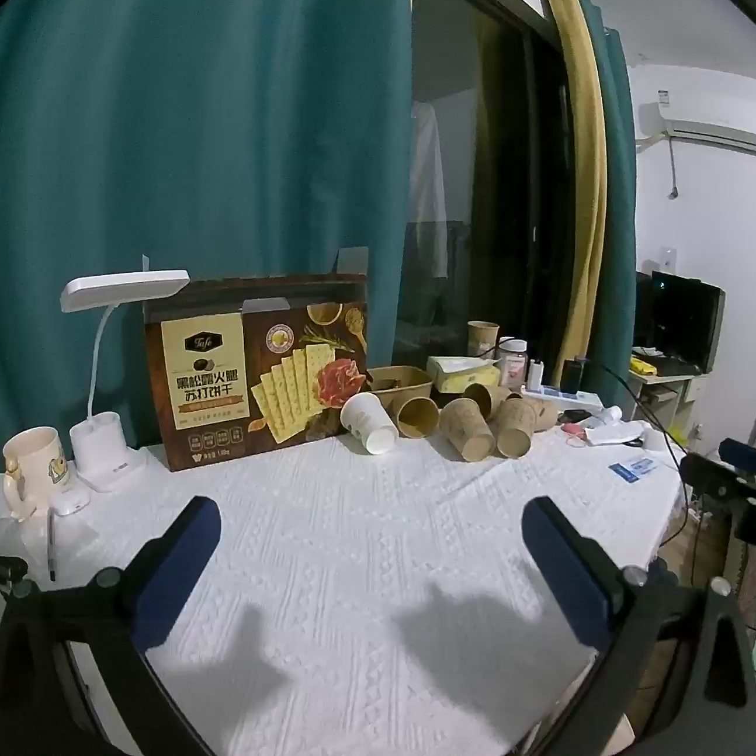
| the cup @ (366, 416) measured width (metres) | 0.063 |
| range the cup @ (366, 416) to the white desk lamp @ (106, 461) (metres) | 0.409 |
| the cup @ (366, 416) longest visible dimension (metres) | 0.102 |
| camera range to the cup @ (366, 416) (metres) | 0.549 |
